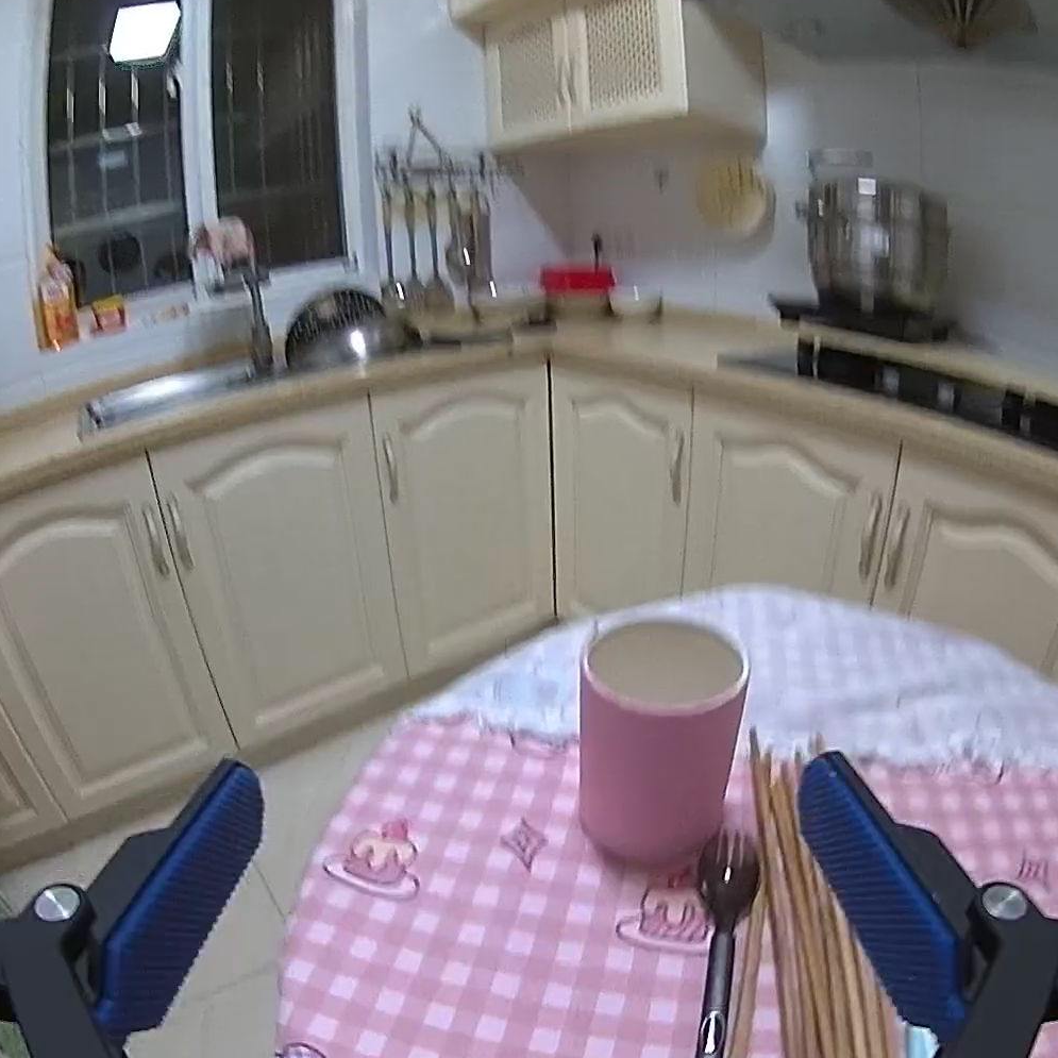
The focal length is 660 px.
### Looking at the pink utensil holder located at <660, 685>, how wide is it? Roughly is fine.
I'd put it at 8 cm.

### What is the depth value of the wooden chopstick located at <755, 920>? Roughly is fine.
Roughly 28 cm from the viewpoint.

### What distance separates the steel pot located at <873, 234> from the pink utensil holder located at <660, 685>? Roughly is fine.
~101 cm

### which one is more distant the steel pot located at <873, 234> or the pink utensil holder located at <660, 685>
The steel pot is more distant.

